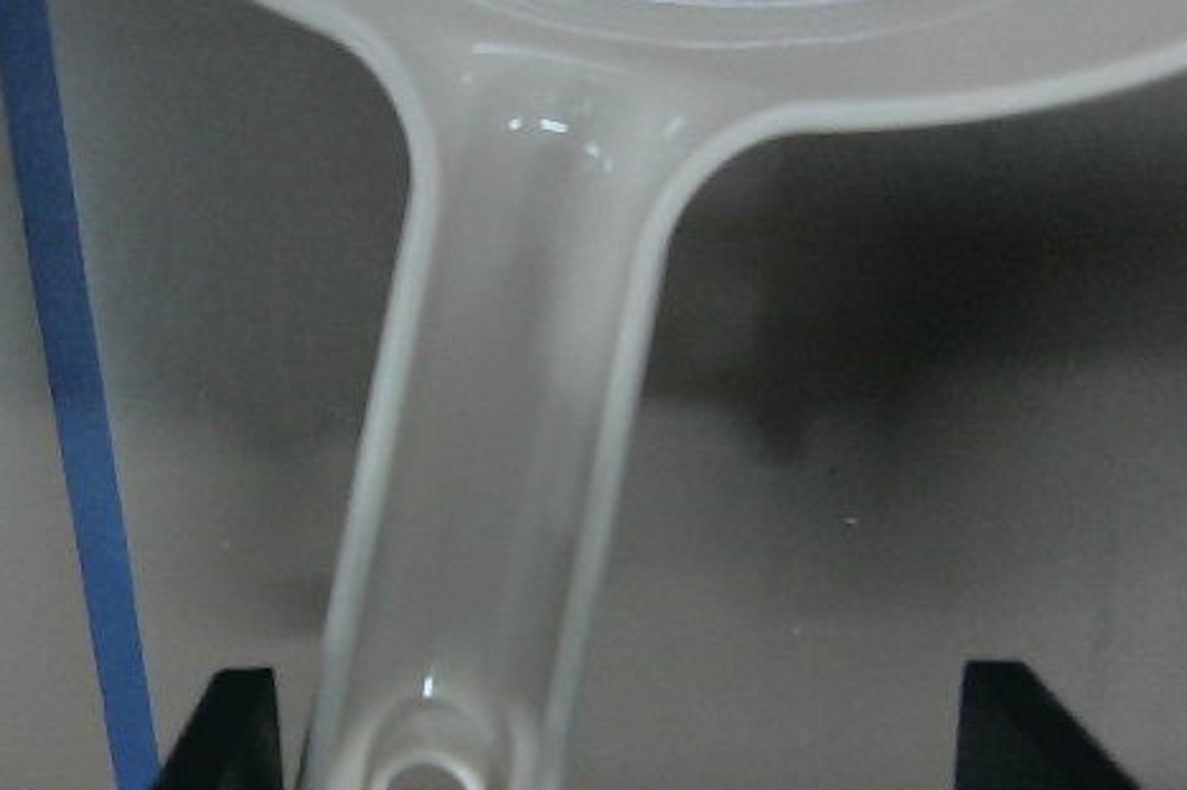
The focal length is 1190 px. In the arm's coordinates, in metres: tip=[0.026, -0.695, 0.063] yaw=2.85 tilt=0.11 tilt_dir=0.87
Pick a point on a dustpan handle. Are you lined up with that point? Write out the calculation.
Dustpan handle: pixel (466, 557)
Spot straight below the gripper: (619, 508)
Offset right in the image ≈ -0.022 m
Offset up in the image ≈ 0.013 m, after correcting for the viewing angle (in raw pixels, the point is below the landing spot)
Image right, in the arm's axes = (cos(yaw), sin(yaw)) = (cos(2.85), sin(2.85)) = (-0.958, 0.287)
Image up, in the arm's axes = (-sin(yaw), cos(yaw)) = (-0.287, -0.958)
Move = offset right · image right + offset up · image up = -0.022 · (-0.958, 0.287) + 0.013 · (-0.287, -0.958) = (0.017, -0.019) m
Target = tip + move = (0.026, -0.695) + (0.017, -0.019) = (0.043, -0.714) m
Distance to move = √(0.017² + (-0.019)²) = 0.025 m
Lined up (within 0.02 m)? 0.025 ≥ 0.02, so no
